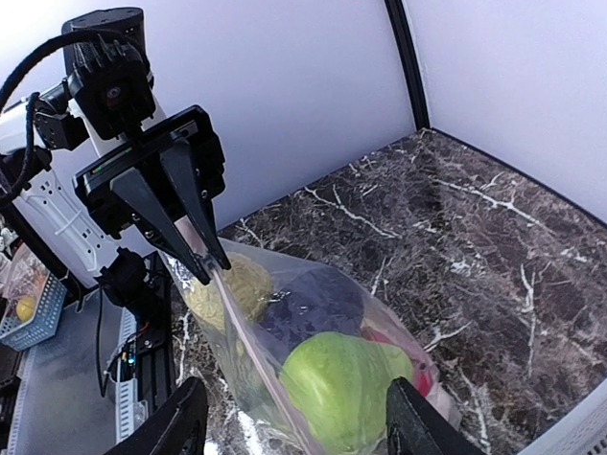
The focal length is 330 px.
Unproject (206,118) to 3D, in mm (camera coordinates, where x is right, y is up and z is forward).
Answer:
(-65, 73, 206)

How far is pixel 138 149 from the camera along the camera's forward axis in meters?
0.183

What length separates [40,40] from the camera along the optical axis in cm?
42.6

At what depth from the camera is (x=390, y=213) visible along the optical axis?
57.7 centimetres

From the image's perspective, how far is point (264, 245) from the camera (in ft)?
2.062

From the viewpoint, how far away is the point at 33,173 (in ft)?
1.247

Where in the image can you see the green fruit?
(343, 386)

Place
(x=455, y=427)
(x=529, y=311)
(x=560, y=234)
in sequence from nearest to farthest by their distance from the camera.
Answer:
(x=455, y=427), (x=529, y=311), (x=560, y=234)

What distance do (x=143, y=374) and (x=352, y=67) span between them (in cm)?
75.7

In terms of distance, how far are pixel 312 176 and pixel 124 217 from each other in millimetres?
612

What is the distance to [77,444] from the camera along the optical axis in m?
0.381

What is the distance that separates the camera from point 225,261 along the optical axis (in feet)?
0.575

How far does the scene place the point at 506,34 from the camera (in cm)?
42.1

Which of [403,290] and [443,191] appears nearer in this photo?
[403,290]

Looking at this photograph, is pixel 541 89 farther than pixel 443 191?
No

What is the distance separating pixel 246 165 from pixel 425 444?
70.2cm

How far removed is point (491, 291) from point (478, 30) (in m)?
0.468

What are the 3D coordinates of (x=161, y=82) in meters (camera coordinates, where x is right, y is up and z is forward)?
(-0.283, 0.291, 0.573)
